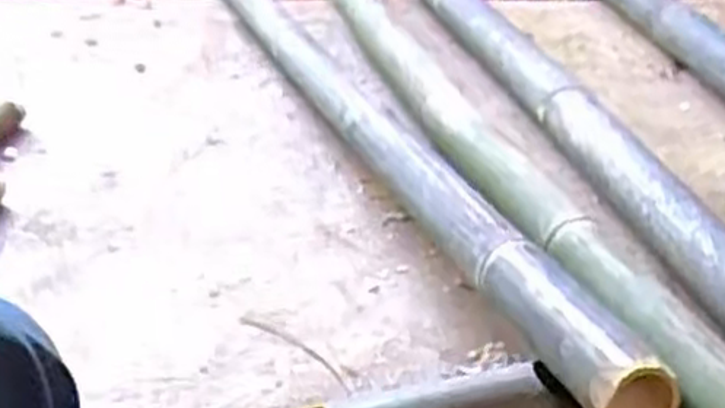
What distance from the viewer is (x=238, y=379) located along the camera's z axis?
97.5 centimetres

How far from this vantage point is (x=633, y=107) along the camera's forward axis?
54.22 inches

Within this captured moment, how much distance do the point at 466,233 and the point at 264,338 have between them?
21.9cm

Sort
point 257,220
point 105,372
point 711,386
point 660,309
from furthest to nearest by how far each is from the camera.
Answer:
point 257,220
point 105,372
point 660,309
point 711,386

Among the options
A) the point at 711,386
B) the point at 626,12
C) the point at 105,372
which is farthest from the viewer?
the point at 626,12

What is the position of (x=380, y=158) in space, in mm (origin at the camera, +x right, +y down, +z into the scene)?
(20, -51, 1194)

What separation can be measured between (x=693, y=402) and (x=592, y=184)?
1.322ft

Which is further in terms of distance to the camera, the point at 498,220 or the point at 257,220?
the point at 257,220

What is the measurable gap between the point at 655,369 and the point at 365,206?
20.73 inches

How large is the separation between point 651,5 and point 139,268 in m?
0.853

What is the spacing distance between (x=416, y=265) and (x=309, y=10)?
843mm

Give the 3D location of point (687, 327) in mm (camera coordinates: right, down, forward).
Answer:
(274, 104, 894)

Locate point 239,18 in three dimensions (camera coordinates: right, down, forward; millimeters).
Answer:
(-206, -312, 1794)

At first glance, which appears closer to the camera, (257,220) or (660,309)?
(660,309)

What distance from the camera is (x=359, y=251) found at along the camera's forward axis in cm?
113.3

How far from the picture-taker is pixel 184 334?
3.381 ft

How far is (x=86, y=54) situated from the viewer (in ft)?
5.463

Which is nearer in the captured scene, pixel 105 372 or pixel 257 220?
pixel 105 372

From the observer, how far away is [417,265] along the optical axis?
1.086 meters

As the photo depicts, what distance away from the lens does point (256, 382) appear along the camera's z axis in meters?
0.965

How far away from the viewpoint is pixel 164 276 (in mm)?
1125

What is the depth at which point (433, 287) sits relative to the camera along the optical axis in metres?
1.062

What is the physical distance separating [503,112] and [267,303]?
502mm
